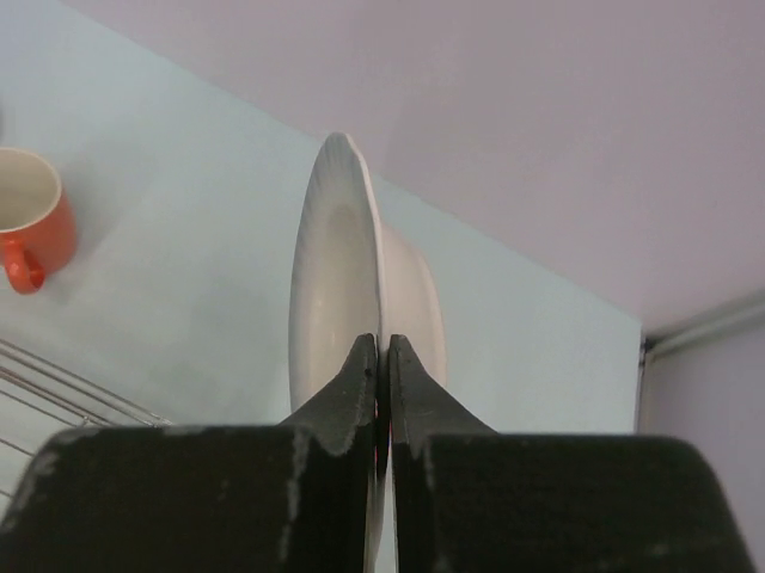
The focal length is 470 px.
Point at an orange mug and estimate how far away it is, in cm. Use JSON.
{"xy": [38, 232], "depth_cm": 37.7}
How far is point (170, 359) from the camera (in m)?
0.448
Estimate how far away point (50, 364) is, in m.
0.412
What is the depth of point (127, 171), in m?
0.516
